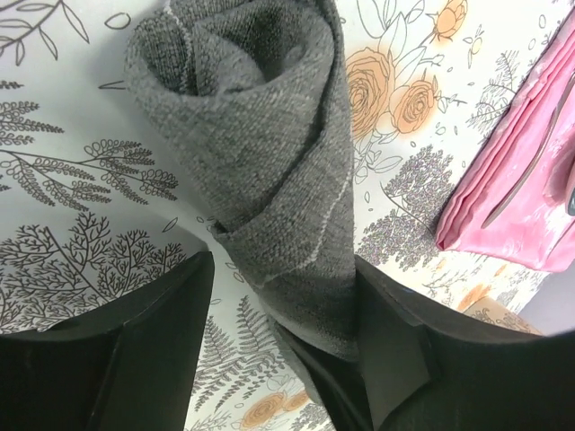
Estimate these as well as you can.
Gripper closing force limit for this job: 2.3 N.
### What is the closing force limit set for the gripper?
2.3 N

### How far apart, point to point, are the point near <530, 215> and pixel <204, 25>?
39.8 cm.

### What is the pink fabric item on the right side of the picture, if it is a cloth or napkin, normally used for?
A cloth or napkin is normally used for wiping things or covering a surface.

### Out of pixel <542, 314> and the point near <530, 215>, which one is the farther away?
Pixel <542, 314>.

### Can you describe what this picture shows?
A dark gripper is at a grey piece of fabric over a white surface printed with leaves and orange flowers, with folded pink cloth off to the right.

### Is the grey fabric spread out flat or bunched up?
Bunched up and twisted

